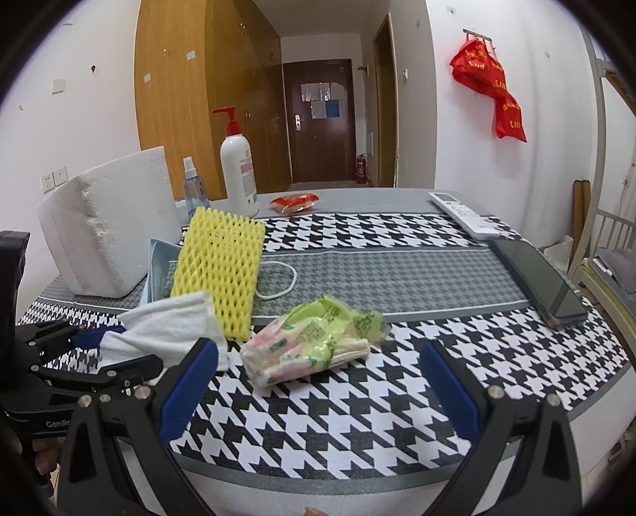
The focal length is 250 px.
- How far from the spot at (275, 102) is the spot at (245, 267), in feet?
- 10.6 ft
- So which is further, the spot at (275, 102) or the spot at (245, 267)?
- The spot at (275, 102)
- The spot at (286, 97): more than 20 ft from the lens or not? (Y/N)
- N
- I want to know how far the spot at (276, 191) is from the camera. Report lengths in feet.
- 9.2 ft
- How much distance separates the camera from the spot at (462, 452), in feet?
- 0.3 ft
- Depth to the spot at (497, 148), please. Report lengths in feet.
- 3.3 ft
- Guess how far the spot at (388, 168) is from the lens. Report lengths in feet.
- 8.4 ft
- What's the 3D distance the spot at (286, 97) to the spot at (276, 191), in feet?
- 5.6 ft
